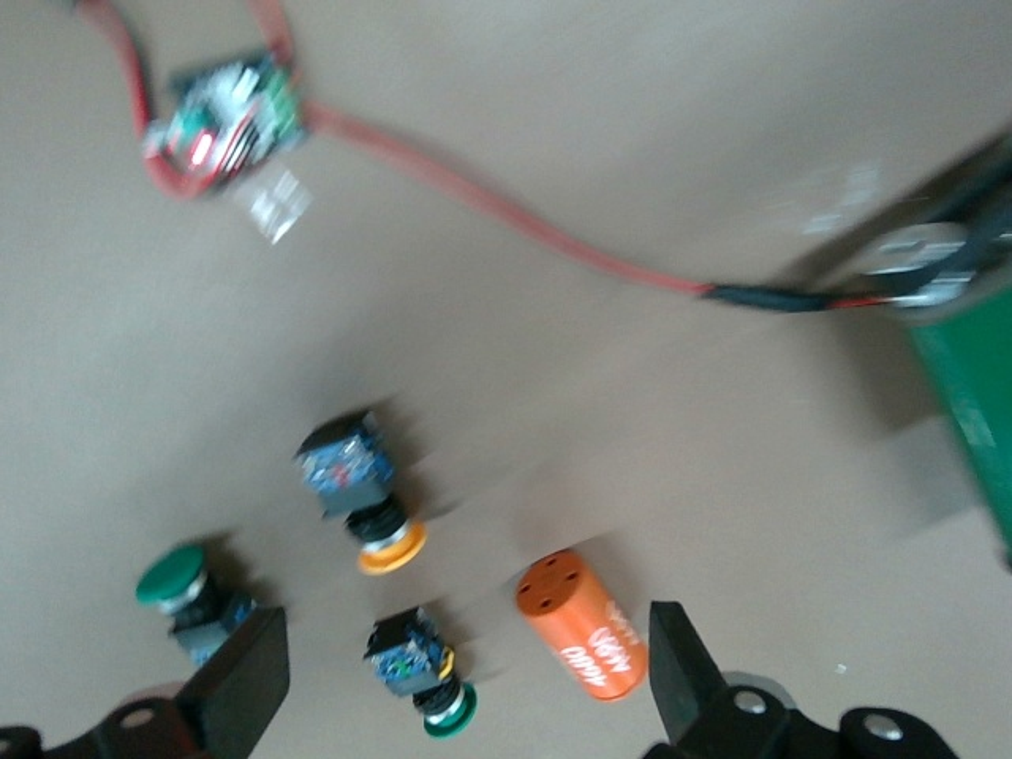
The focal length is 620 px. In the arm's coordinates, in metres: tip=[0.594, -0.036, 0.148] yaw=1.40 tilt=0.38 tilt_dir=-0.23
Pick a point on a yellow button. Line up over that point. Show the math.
Yellow button: at (361, 494)
Going straight down, the gripper lands at: (496, 368)
Offset right in the image ≈ -0.067 m
Offset up in the image ≈ -0.053 m
Image right, in the arm's axes = (cos(yaw), sin(yaw)) = (cos(1.40), sin(1.40)) = (0.170, 0.985)
Image up, in the arm's axes = (-sin(yaw), cos(yaw)) = (-0.985, 0.170)
Move = offset right * image right + offset up * image up = -0.067 * (0.170, 0.985) + (-0.053) * (-0.985, 0.170) = (0.041, -0.075) m
New position = tip + move = (0.594, -0.036) + (0.041, -0.075) = (0.635, -0.111) m
Distance to move = sqrt(0.041^2 + (-0.075)^2) = 0.085 m
Lined up before the move (within 0.02 m)? 0.085 >= 0.02, so no
